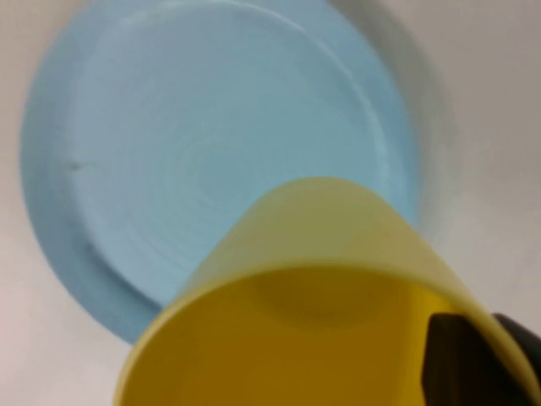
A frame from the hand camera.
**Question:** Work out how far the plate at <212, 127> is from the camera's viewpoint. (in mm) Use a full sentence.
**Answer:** The camera is separated from the plate at <212, 127> by 270mm.

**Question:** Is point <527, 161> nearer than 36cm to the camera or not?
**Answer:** yes

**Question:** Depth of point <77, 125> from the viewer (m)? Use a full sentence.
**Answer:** Point <77, 125> appears at a camera distance of 0.274m.

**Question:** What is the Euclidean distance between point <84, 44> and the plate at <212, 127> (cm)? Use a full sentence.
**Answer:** The estimated distance from the plate at <212, 127> to point <84, 44> is 7.8cm.

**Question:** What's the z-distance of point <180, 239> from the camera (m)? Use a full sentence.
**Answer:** The z-distance from the camera to point <180, 239> is 0.282m.

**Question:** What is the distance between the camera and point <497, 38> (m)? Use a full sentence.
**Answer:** Point <497, 38> is at a depth of 0.255m.

